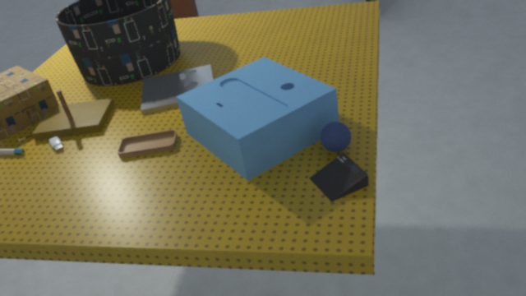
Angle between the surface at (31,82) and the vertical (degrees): 88°
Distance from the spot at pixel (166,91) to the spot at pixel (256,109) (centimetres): 28.8 cm
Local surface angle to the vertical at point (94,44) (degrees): 2°
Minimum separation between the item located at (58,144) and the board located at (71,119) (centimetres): 0.6 cm
